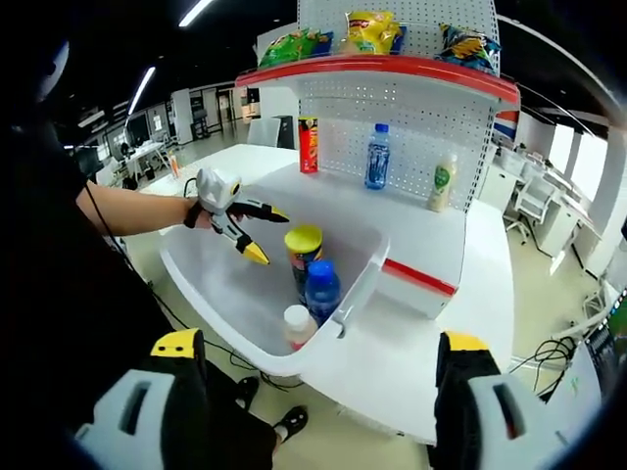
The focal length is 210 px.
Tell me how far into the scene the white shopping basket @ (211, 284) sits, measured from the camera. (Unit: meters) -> I'd say 0.50 m.
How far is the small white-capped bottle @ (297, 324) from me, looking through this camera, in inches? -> 11 in from the camera.
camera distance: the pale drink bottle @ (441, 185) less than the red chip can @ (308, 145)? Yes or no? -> Yes
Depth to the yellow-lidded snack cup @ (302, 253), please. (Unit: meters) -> Around 0.37 m.
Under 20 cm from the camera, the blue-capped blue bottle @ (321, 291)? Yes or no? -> No
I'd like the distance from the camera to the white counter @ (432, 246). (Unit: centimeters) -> Looks like 43 cm.
